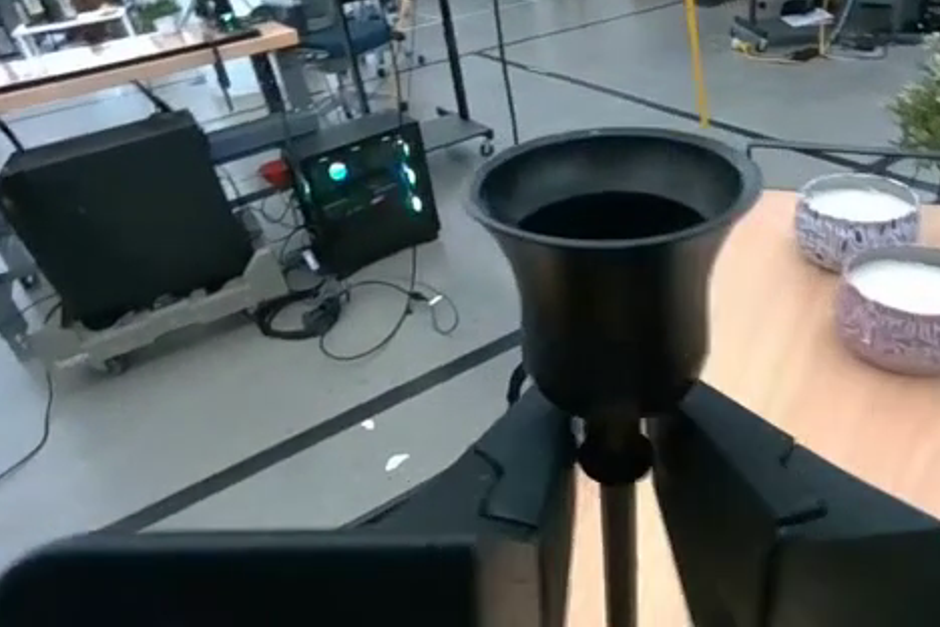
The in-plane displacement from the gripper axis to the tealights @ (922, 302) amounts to 14.8 cm to the right and 4.9 cm down.
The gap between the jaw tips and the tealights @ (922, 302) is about 21.9 cm.
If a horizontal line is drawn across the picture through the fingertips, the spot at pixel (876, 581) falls below it.
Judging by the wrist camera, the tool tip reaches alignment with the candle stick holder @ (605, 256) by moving up.
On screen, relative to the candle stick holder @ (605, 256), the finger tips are lower.
